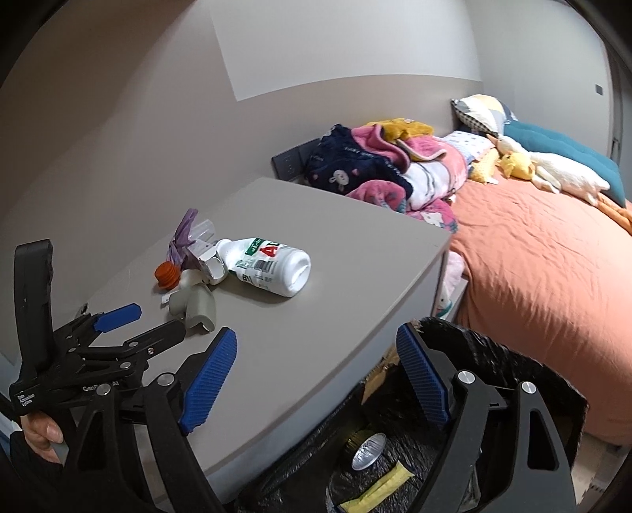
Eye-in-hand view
Prompt: Where in the image can you see a bottle?
Response: x=273, y=268

